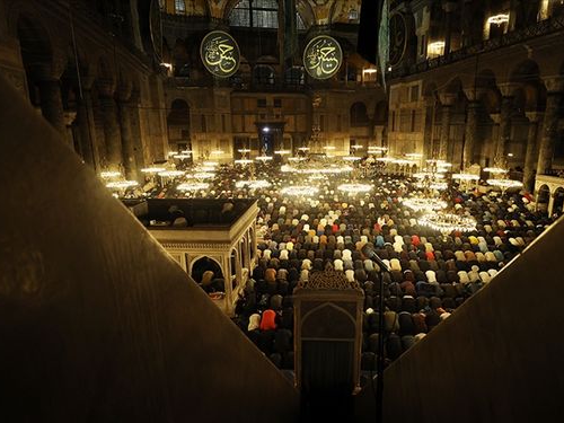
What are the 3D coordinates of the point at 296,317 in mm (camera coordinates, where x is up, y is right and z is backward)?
(-1581, 221, -5286)

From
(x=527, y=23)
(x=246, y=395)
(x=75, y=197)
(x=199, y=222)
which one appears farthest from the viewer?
(x=527, y=23)

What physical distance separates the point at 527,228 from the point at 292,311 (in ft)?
26.3

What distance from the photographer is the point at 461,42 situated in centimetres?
1871

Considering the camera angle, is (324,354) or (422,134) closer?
(324,354)

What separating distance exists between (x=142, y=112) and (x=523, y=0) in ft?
61.6

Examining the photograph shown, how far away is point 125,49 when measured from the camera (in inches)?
573

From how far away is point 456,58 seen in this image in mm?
17325

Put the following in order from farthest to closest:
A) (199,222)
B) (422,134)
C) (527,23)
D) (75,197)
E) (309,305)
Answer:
(422,134) > (527,23) > (199,222) > (309,305) > (75,197)

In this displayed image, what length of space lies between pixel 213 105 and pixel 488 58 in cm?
1799

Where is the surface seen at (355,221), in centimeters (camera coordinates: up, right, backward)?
(-33, 246, -1154)

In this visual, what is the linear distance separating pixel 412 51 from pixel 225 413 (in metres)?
26.6

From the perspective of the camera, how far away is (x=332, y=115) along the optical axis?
90.4ft

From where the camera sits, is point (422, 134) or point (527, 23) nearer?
point (527, 23)

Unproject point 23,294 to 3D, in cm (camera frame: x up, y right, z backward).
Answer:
(-14, -44, -65)

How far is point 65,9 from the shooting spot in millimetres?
8975

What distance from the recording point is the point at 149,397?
923mm

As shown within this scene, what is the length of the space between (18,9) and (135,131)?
390 inches

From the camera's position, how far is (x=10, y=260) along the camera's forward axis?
2.08 feet

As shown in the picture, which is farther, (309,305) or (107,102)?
(107,102)

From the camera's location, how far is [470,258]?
27.5ft

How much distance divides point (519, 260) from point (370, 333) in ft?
17.8

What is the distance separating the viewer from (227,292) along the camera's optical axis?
7.41 meters
